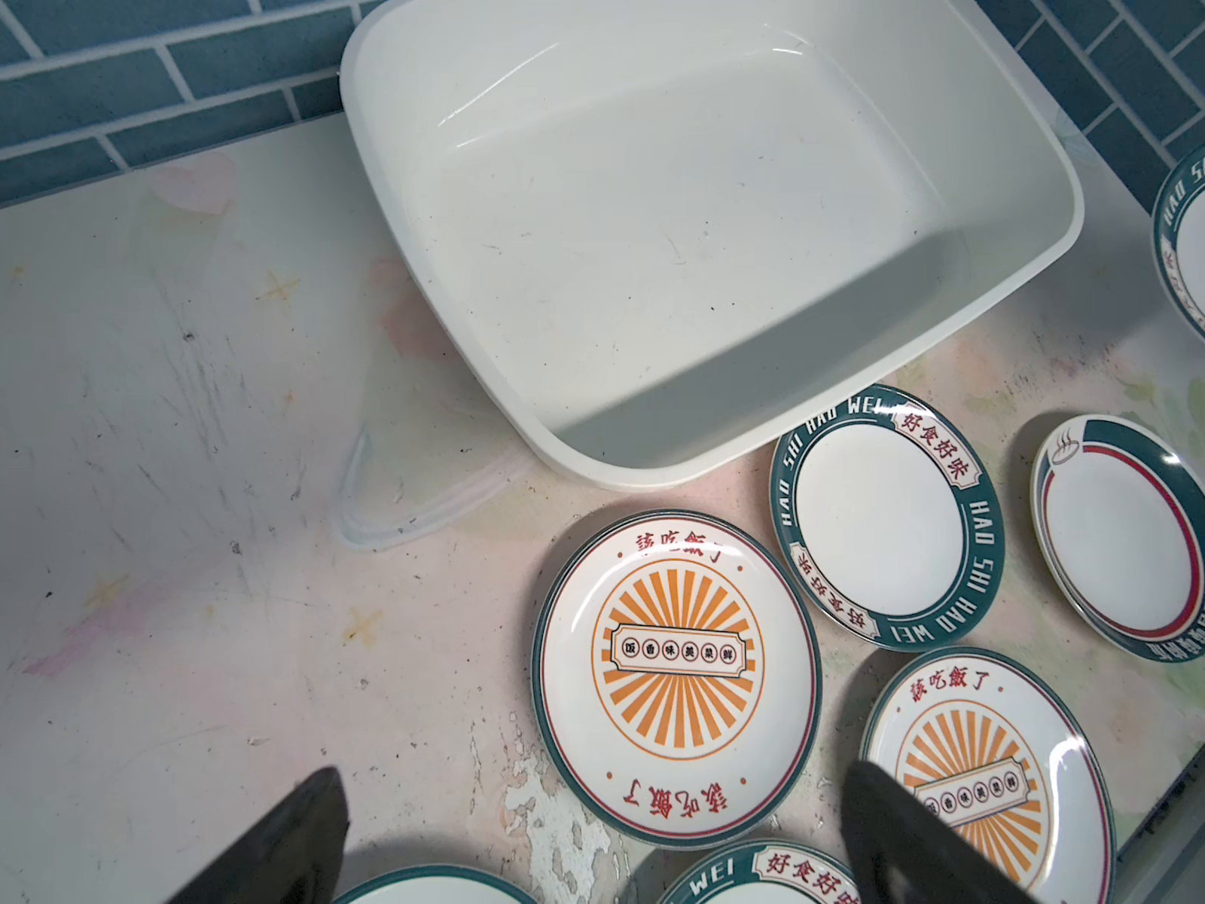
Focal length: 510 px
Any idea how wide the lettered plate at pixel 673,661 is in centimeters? 17.8 cm
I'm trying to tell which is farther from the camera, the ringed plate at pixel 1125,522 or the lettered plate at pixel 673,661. the ringed plate
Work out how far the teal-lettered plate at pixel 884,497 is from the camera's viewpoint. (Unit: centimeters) 37.4 cm
